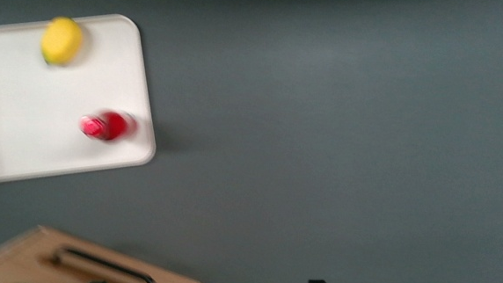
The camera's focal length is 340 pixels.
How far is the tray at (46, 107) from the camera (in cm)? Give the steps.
Physical size ≈ 27.2 cm
Edge pixels: (39, 23), (58, 174)
Size in pixels = √((58 − 39)² + (174 − 23)²) = 152 px
Distance from the camera = focal length × physical size ÷ size in pixels = 340 × 27.2 ÷ 152 = 60.8 cm
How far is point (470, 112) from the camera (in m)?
0.669
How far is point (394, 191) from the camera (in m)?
0.678
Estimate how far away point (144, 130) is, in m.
0.630
